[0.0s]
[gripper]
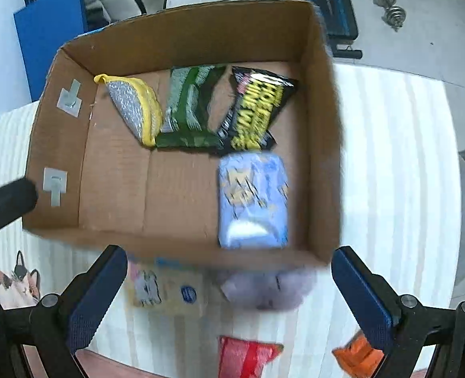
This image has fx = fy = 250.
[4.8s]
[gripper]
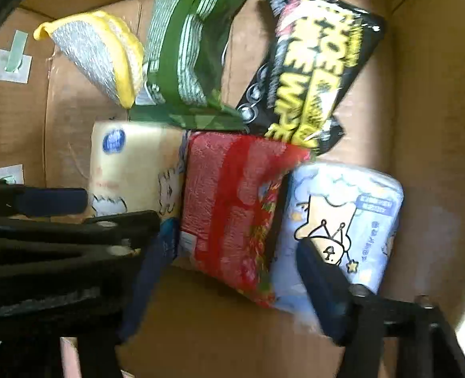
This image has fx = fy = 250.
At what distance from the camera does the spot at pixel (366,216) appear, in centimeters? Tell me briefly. 11.3 cm from the camera.
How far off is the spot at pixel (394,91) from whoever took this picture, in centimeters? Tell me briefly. Depth: 12.4 cm.
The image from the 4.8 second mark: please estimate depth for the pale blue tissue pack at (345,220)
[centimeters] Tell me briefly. 11.5 cm or so.
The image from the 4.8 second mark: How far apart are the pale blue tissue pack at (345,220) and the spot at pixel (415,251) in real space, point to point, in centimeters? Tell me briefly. I get 4.7 cm.
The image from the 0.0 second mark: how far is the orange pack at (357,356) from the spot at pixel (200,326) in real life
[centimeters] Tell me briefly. Close to 20.8 cm.
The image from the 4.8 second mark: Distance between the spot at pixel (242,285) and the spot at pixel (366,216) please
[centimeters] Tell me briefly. Estimated: 8.0 cm.
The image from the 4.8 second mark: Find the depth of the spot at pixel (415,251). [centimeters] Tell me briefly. 10.3 cm or so.
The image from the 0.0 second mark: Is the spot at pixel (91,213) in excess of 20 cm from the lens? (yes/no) Yes
